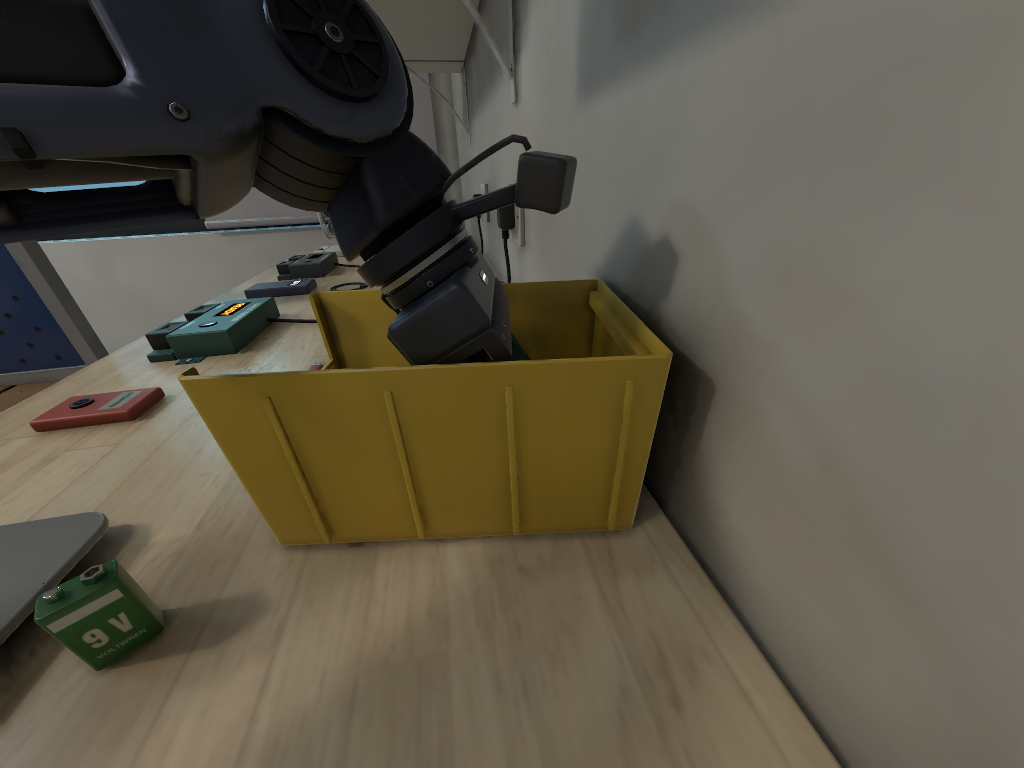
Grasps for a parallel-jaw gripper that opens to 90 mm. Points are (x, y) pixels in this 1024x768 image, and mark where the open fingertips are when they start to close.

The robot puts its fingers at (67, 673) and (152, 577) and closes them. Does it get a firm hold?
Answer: Yes

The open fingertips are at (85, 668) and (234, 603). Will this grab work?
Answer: No

